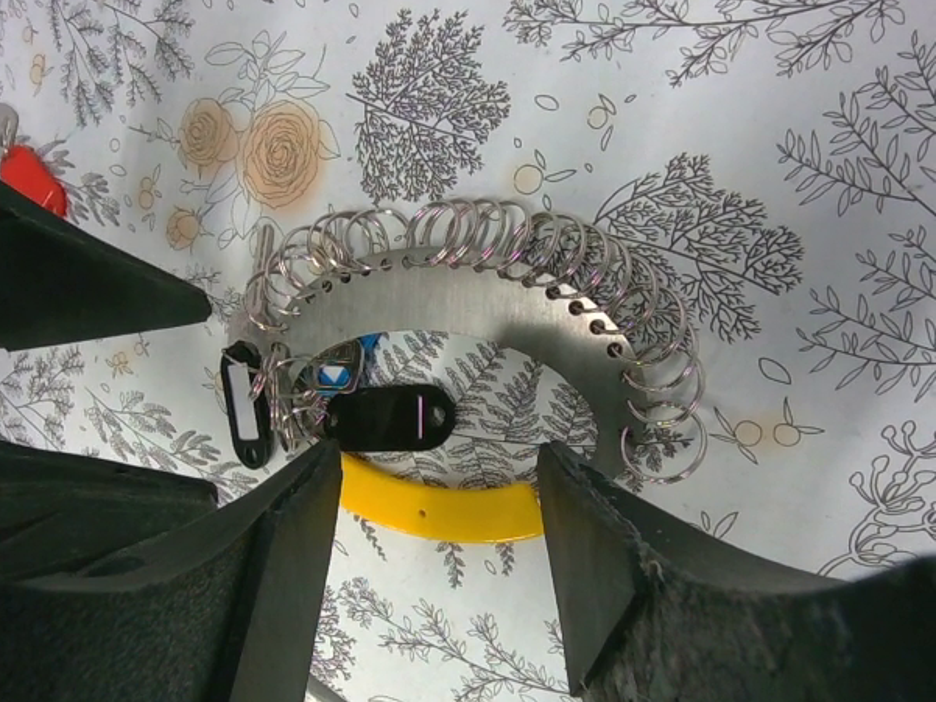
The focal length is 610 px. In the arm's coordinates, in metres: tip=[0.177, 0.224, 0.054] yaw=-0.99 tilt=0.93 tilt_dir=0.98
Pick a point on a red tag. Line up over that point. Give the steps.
Red tag: pixel (21, 168)
Where the gripper would land: (512, 432)
Gap right in the image ≈ -0.245 m
Gap up in the image ≈ 0.115 m
Image right, in the arm's axes = (cos(yaw), sin(yaw)) = (cos(-0.99), sin(-0.99)) = (0.549, -0.836)
Image up, in the arm's axes = (-sin(yaw), cos(yaw)) = (0.836, 0.549)
Move = gap right · image right + gap up · image up = -0.245 · (0.549, -0.836) + 0.115 · (0.836, 0.549) = (-0.038, 0.268) m
New position = tip + move = (0.177, 0.224) + (-0.038, 0.268) = (0.139, 0.492) m
Distance to move = √((-0.038)² + 0.268²) = 0.271 m
Lined up before moving (within 0.02 m)? 0.271 ≥ 0.02, so no
